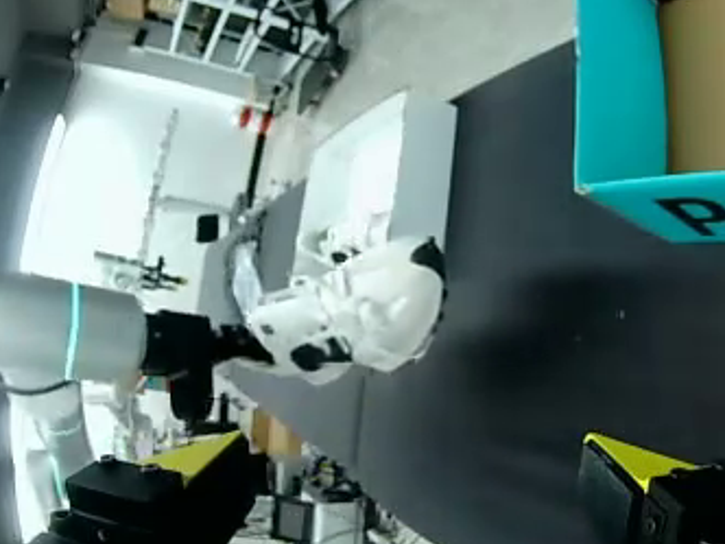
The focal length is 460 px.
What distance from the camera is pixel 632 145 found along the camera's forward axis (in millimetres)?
333

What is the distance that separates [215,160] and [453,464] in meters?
4.939

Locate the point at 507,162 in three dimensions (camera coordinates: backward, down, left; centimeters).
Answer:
(-59.0, -14.9, -19.3)

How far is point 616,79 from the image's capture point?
0.326 m

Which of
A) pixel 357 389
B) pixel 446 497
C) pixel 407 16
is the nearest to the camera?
pixel 446 497

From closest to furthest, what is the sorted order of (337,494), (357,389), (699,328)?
(699,328) < (357,389) < (337,494)

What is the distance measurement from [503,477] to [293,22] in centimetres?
412.0

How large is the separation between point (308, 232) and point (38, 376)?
66.0 cm

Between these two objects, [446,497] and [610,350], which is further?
[446,497]

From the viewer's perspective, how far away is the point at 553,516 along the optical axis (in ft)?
1.394

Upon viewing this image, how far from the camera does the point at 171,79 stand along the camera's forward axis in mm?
4609

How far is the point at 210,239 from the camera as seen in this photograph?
336.9 centimetres

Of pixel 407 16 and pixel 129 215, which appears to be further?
pixel 129 215

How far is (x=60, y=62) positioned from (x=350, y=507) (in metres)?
5.168

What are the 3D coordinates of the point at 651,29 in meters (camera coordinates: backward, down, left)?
(-0.367, -0.260, -0.295)

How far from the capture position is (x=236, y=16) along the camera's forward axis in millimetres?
4424

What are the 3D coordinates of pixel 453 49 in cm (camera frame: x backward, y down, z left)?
(-220.4, -117.6, -44.8)

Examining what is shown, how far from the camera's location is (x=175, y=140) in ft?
15.568

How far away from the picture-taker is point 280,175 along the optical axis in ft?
14.807

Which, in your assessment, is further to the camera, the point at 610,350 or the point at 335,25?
the point at 335,25

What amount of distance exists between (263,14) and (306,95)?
919 millimetres

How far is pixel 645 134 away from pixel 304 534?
217.6 centimetres

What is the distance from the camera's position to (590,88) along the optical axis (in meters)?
0.307
